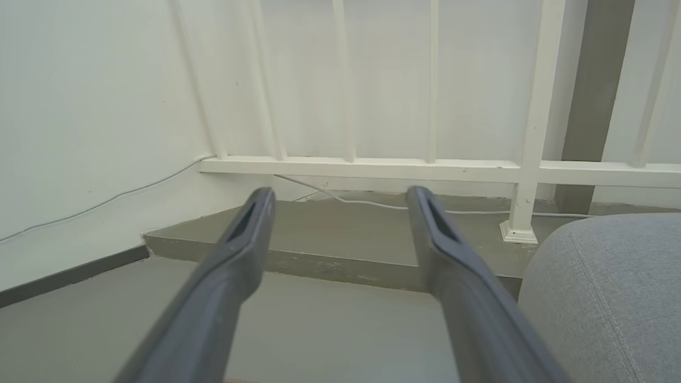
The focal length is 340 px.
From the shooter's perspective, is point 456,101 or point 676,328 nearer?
point 676,328

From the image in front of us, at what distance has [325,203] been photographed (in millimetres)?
990

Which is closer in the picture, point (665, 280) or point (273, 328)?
point (665, 280)

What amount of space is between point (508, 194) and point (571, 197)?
0.141 m

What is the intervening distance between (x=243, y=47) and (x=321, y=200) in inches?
18.95

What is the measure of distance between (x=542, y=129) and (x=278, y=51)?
0.682 m

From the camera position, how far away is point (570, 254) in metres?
0.383

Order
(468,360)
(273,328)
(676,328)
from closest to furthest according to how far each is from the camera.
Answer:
(468,360)
(676,328)
(273,328)

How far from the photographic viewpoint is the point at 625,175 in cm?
63.2

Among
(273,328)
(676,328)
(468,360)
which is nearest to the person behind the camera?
(468,360)

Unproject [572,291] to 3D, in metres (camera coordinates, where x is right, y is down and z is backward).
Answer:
(0.237, 0.102, -0.351)

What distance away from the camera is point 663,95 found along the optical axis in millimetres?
565

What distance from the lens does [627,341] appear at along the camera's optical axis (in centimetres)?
27.5

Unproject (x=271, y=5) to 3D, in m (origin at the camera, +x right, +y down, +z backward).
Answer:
(-0.182, -0.497, -0.856)

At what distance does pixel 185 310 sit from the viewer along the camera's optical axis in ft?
0.217

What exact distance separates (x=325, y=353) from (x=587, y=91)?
79.4 centimetres

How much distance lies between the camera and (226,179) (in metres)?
0.979

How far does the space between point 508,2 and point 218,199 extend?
2.995 feet

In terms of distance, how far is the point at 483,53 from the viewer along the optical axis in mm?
811

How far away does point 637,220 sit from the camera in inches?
15.04

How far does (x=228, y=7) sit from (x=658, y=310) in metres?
0.942

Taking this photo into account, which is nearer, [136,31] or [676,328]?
[676,328]

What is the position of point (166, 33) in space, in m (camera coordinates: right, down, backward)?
(-0.418, -0.380, -0.759)
